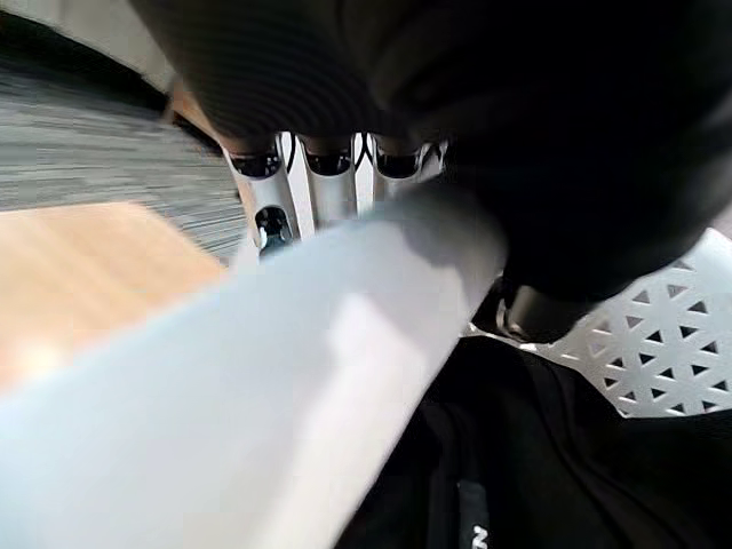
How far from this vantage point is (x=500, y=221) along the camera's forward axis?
0.256 ft

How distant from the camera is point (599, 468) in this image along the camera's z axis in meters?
0.152

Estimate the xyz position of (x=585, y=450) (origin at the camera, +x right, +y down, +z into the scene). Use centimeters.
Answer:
(9.5, 6.8, 15.9)

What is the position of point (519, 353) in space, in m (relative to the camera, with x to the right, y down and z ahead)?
(0.075, 0.029, 0.181)

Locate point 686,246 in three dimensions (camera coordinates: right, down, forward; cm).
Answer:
(6.0, -1.0, 6.7)

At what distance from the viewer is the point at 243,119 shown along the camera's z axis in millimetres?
86

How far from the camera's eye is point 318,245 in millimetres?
73

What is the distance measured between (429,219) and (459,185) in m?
0.013

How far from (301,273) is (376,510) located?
0.304ft

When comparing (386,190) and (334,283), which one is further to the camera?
(386,190)

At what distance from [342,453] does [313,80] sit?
0.071 metres

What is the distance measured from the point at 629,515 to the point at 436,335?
0.407 feet

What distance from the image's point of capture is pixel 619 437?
16.5 centimetres

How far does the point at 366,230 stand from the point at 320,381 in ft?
0.107

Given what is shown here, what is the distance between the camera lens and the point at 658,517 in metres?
0.133

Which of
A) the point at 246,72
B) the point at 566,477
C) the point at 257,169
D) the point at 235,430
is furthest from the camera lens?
the point at 566,477

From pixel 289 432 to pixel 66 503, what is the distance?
0.095ft

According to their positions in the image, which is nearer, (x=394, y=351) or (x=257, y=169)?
(x=394, y=351)

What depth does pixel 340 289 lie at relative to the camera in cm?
6.9

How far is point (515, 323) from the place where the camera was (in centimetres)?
11.2

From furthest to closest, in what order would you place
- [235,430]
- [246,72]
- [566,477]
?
[566,477] > [246,72] > [235,430]

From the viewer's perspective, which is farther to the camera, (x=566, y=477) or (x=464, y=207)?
(x=566, y=477)

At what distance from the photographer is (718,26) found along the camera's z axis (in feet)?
0.114
